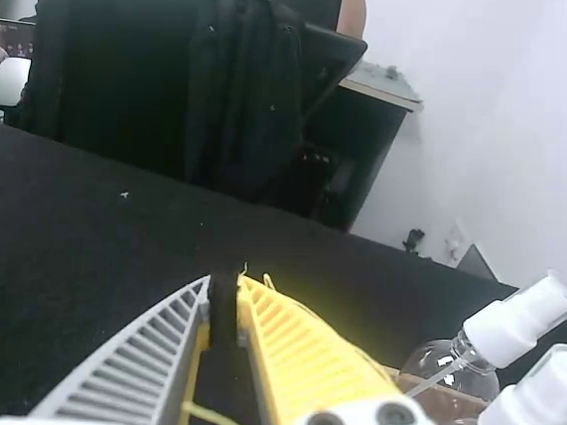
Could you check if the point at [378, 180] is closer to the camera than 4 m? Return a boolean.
True
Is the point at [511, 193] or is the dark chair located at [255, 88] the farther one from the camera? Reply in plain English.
The point at [511, 193] is farther.
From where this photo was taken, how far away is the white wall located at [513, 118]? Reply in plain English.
Maybe 1.581 m.
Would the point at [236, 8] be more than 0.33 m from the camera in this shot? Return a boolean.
True
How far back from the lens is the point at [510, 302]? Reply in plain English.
I'd say 0.193 m.
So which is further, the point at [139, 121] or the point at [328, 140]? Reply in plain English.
The point at [328, 140] is further away.
